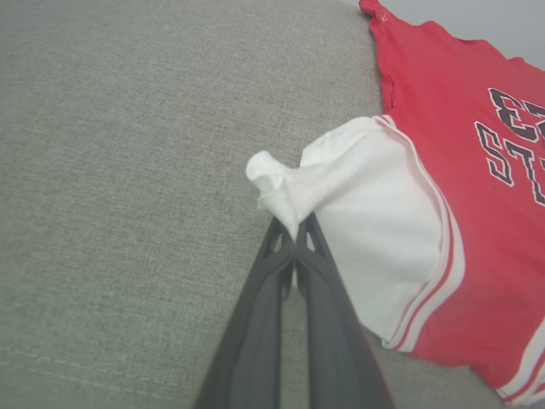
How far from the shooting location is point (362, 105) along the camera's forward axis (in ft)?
0.73

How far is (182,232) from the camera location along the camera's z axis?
0.16 m

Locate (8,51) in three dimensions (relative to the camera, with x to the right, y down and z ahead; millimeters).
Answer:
(-198, -115, 212)

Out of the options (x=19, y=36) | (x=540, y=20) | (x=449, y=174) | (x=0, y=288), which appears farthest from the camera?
(x=540, y=20)

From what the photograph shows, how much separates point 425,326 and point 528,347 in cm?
7.0

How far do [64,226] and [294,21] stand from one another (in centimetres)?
28.6

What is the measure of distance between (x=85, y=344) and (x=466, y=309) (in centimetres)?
19.6

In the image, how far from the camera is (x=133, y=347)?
13.7 cm

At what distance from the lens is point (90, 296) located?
0.14m

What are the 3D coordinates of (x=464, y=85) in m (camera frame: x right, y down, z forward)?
(0.208, -0.130, 0.271)

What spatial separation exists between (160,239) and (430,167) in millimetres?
185

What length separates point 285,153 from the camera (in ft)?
0.61

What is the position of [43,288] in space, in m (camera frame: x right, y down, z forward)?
(-0.110, 0.040, 0.142)

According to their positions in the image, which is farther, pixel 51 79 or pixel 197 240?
pixel 51 79

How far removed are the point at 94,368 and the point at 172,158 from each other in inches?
4.48

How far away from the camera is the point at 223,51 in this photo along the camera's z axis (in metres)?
0.24

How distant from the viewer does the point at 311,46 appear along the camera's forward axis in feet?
0.86

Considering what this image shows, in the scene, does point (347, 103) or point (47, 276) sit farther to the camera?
point (347, 103)

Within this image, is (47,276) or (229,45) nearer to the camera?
(47,276)

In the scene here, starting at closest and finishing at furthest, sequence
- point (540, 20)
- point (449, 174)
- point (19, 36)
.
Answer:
point (449, 174) < point (19, 36) < point (540, 20)

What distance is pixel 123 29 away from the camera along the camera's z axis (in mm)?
239

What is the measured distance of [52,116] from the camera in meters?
0.18

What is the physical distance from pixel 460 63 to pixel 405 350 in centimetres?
34.1
